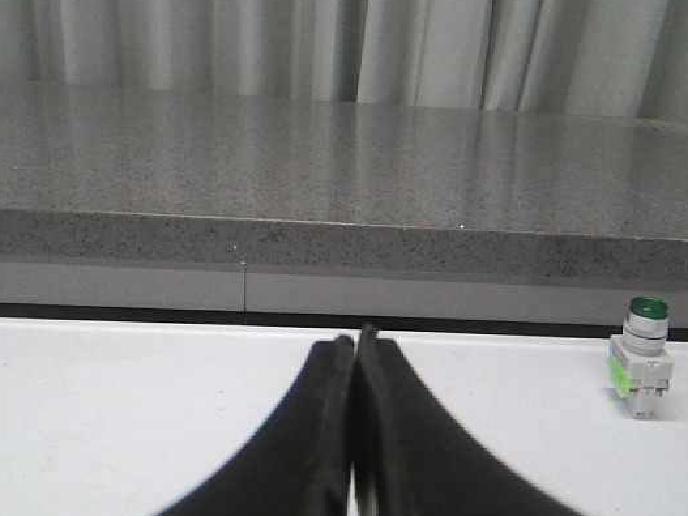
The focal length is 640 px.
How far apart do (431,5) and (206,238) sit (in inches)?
25.84

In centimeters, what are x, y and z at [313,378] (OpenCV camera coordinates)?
(-0.5, 2.0, 10.6)

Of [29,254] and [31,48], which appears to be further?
[31,48]

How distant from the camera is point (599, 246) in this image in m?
0.517

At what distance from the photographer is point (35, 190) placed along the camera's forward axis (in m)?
0.560

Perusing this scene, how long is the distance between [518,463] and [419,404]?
13.65 inches

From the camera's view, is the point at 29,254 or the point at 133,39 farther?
the point at 133,39

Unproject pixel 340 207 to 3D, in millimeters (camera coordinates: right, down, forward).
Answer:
(-3, -44, 554)

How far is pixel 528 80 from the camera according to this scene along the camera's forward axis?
104.4cm

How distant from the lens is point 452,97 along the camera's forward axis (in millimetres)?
1047

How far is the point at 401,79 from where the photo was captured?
3.490 ft

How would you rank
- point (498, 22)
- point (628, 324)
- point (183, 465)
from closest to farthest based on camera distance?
point (183, 465), point (628, 324), point (498, 22)

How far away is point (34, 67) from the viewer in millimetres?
1096

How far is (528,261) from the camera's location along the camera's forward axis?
1.726ft

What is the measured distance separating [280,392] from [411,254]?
0.154 meters

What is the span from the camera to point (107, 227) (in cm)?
51.9

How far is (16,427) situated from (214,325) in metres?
0.171

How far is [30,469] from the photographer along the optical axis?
0.388 metres

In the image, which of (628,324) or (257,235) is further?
(257,235)

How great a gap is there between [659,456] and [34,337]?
468 millimetres

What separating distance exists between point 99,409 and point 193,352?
89mm

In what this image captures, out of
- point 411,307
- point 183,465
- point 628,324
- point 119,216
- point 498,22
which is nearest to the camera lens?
point 183,465

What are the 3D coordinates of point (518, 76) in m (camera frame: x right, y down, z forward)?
(0.287, -0.298, 1.041)
